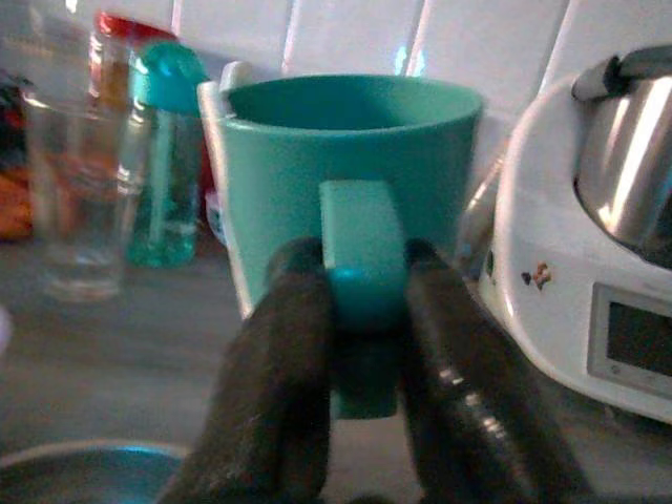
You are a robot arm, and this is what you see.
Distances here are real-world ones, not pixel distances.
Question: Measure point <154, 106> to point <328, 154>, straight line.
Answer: ~348 mm

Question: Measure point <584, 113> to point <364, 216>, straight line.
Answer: ~491 mm

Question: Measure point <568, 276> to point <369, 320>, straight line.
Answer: ~368 mm

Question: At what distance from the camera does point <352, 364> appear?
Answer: ~80 mm

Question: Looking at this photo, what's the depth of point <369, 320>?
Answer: ~76 mm

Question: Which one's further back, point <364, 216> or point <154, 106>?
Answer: point <154, 106>

